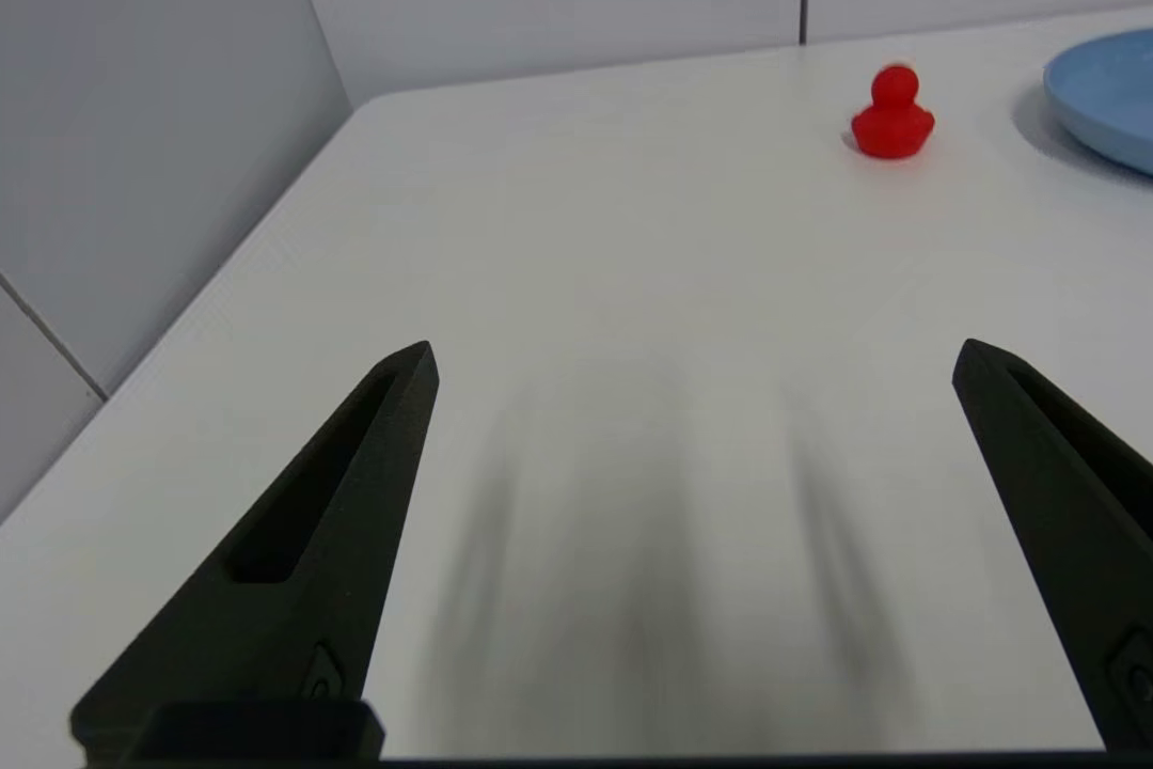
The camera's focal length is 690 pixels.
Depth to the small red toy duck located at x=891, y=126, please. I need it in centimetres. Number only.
38.1

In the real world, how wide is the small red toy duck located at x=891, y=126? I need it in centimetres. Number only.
3.6

